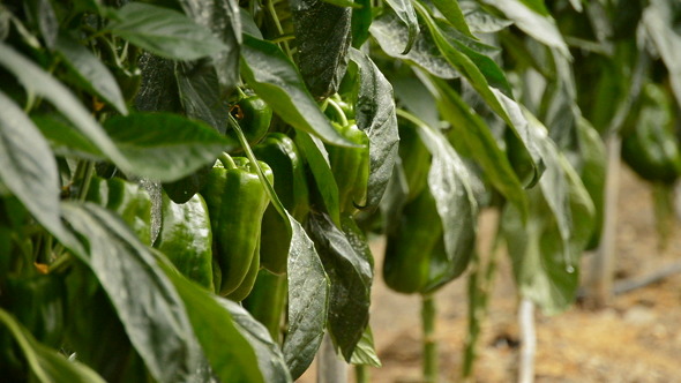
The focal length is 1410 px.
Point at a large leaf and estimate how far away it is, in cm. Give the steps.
Pixel: (376, 124)
Edge pixels: (365, 54), (378, 204)
Apparent size = sqrt((378 - 365)^2 + (204 - 54)^2) = 151 px
Actual size: about 14.3 cm
Depth = focal length * actual size / apparent size = 1410 * 14.3 / 151 = 133.5 cm
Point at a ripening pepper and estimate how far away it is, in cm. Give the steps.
Pixel: (234, 217)
Edge pixels: (231, 292), (238, 157)
Apparent size = sqrt((238 - 231)^2 + (292 - 157)^2) = 135 px
Actual size: about 12.1 cm
Depth = focal length * actual size / apparent size = 1410 * 12.1 / 135 = 126.4 cm
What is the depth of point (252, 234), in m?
1.263
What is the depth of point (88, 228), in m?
0.962
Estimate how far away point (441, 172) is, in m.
1.710
